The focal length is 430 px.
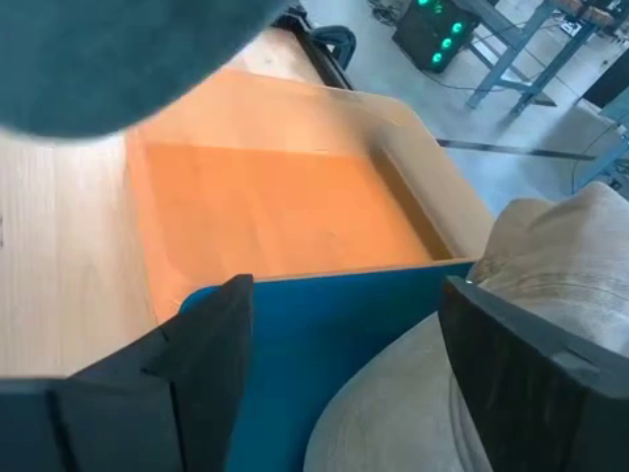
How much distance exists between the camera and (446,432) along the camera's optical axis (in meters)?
0.18

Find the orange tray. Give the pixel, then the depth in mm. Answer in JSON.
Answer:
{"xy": [267, 197], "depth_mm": 346}

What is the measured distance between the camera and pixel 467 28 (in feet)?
9.14

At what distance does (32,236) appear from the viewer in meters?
0.24

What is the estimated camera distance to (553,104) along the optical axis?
12.416 ft

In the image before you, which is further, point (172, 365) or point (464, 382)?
point (464, 382)

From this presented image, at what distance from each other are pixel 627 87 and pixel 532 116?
0.98 metres

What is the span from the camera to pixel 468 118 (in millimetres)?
2837

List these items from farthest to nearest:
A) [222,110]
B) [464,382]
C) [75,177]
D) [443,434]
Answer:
1. [222,110]
2. [75,177]
3. [443,434]
4. [464,382]

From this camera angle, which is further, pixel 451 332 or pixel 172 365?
pixel 451 332

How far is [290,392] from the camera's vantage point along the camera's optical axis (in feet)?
0.81

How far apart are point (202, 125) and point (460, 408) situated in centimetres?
27.2

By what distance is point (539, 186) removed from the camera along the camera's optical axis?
2.63 meters

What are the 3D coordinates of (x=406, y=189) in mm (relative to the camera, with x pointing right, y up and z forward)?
(89, 45, 413)

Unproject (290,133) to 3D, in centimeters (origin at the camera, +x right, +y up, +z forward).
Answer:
(-2.2, 9.3, 38.1)

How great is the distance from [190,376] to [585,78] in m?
4.64

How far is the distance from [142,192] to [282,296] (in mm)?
132

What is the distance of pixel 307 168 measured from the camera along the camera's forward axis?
392mm
